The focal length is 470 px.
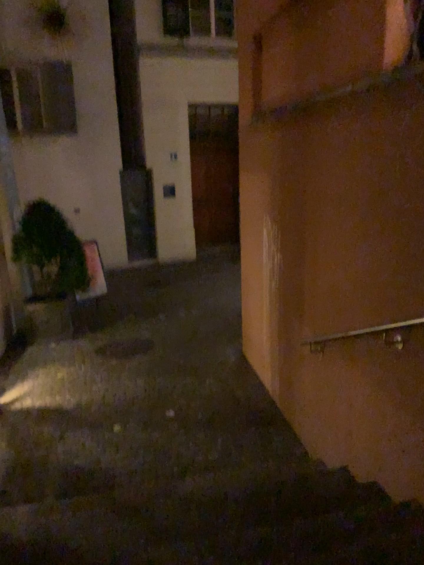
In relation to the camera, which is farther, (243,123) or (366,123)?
(243,123)

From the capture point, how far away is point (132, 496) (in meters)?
2.78

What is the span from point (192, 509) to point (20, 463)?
5.45 ft

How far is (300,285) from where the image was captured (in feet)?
10.8

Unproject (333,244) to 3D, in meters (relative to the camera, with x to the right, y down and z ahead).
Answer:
(0.71, -0.18, 2.75)

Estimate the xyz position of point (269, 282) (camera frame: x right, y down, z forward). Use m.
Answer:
(0.48, 0.05, 3.91)

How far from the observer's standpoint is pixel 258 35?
4.14 meters

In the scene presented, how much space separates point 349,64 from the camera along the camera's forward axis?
2.61 metres

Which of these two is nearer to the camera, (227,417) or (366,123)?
(366,123)

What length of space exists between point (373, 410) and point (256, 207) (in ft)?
7.37

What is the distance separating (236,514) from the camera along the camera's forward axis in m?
2.30

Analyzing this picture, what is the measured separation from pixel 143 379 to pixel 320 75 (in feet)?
10.9

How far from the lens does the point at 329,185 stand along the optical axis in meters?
2.74

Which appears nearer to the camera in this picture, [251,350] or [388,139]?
[388,139]

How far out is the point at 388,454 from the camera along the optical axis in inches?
89.8

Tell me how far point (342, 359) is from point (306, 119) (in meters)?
1.52

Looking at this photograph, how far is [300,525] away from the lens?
2104 millimetres

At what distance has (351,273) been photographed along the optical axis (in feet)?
8.38

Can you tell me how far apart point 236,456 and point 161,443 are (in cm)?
64

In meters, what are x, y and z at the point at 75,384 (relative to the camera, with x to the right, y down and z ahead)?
(-1.38, 1.09, 4.77)

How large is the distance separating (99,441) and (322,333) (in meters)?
2.03

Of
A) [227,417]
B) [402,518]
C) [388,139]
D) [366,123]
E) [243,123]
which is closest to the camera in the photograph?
[402,518]

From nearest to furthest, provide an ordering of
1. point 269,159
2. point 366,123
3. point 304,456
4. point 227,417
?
point 366,123 → point 304,456 → point 269,159 → point 227,417
